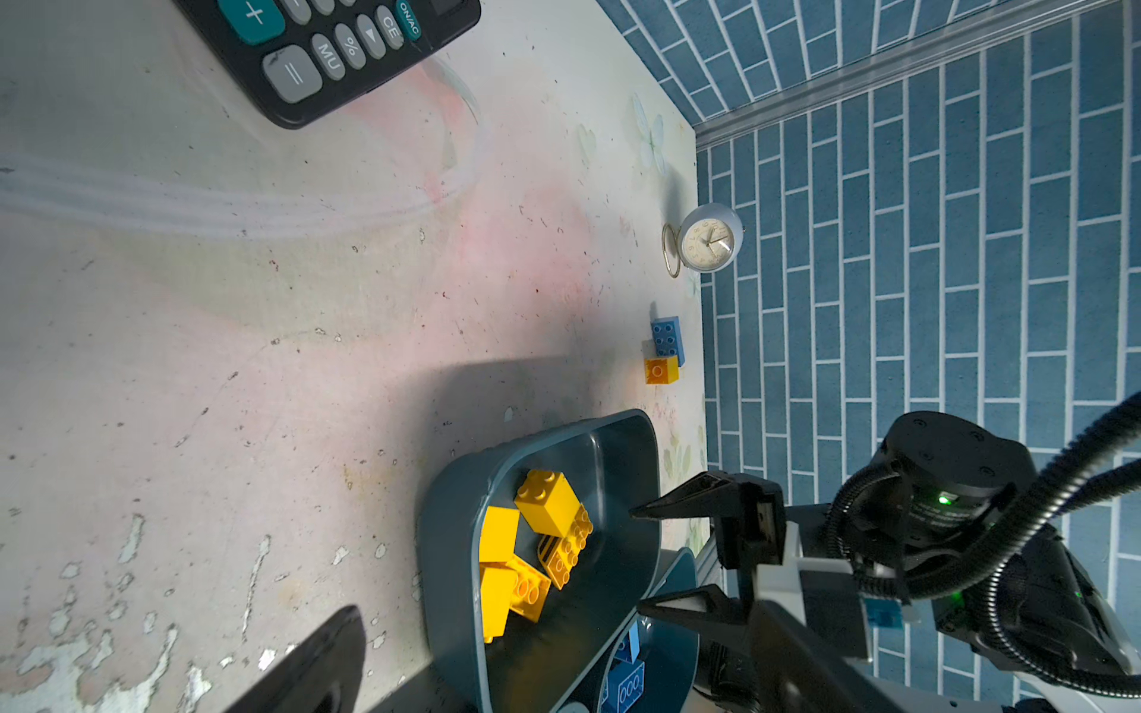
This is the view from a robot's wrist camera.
> With y measured upward from the image's bottom edge, which of the yellow lego near (x=548, y=503) or the blue lego near (x=667, y=328) comes first when sorting by y descending?
The blue lego
> If an ultrasonic sensor beside the lens pinged both, which echo would return last: the yellow lego near (x=548, y=503) or the blue lego near (x=667, y=328)?
The blue lego
> By the rule that equal-sized things look smaller with distance, which of two equal-sized objects at these positions would seem smallest, the yellow lego near (x=548, y=503) or the small round clock near (x=707, y=241)?
The small round clock
